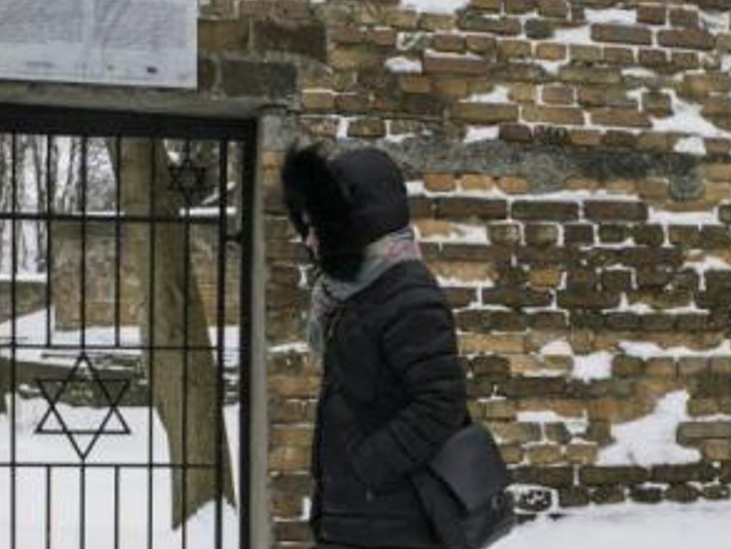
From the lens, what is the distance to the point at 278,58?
502 centimetres

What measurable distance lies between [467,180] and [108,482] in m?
7.00

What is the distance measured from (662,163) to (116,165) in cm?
269

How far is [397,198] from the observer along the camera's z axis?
3442 millimetres

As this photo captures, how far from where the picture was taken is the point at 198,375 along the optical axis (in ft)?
27.2

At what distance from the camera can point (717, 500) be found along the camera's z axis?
5.29m

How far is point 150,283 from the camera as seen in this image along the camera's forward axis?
593cm

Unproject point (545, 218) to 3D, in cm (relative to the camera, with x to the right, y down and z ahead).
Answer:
(64, -20, 521)

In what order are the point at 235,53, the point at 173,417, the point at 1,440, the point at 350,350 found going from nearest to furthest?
1. the point at 350,350
2. the point at 235,53
3. the point at 173,417
4. the point at 1,440

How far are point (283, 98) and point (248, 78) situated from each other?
0.43 ft

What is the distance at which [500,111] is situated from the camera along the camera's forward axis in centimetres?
518

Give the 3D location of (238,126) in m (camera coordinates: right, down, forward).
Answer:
(-0.44, -0.52, 5.23)

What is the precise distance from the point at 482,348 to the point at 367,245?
5.93 feet

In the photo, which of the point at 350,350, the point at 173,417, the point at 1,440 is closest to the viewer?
the point at 350,350

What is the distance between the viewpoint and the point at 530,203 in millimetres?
5196

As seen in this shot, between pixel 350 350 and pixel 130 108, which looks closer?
pixel 350 350

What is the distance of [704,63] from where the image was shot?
5368mm

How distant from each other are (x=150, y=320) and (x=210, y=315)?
687 centimetres

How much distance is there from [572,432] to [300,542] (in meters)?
1.05

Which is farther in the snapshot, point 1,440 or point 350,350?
point 1,440

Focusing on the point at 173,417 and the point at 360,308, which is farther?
the point at 173,417

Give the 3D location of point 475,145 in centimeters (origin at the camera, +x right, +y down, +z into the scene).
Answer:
(39, -45, 517)

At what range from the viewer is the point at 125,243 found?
1453cm
